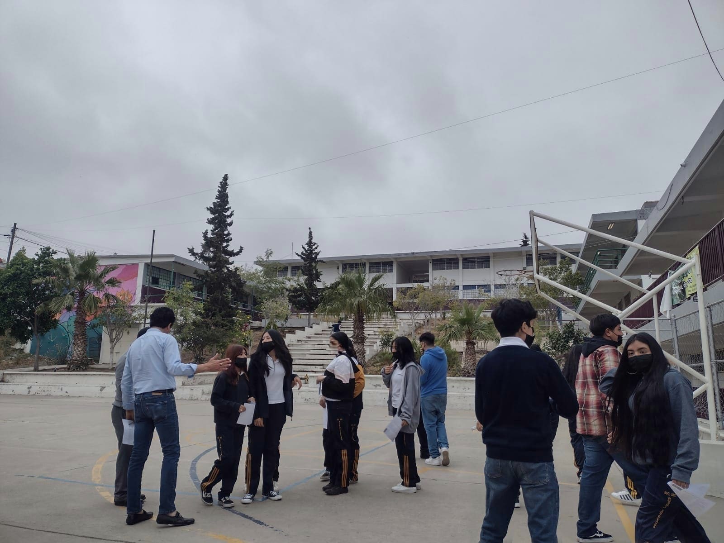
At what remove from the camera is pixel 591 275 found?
70.9ft

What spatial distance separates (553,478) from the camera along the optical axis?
9.07 feet

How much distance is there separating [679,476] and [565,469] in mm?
4137

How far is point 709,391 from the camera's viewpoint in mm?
5762

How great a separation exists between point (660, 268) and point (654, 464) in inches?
694

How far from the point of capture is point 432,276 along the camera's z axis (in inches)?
1891

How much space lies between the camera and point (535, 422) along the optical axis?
2766 millimetres

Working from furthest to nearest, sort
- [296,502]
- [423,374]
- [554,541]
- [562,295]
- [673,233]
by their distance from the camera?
[562,295]
[673,233]
[423,374]
[296,502]
[554,541]

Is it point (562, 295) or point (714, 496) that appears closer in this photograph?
point (714, 496)

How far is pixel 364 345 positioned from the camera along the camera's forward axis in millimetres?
22266

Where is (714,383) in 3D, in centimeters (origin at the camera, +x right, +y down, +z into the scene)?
(412, 131, 584)

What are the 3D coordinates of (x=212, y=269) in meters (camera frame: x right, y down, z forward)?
(-9.44, -0.10, 31.53)

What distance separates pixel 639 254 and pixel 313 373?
1251 centimetres

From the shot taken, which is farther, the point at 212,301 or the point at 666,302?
the point at 212,301

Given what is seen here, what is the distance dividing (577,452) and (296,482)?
318 cm

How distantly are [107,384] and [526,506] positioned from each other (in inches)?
835

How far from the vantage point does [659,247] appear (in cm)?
1589

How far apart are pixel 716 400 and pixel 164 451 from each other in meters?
6.09

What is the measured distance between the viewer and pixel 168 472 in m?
4.34

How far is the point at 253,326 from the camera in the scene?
3897cm

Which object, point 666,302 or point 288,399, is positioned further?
point 666,302

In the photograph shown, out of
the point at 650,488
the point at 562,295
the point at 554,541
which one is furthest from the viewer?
the point at 562,295

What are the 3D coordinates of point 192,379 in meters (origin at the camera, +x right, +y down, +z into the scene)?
(-6.84, 4.37, 20.22)
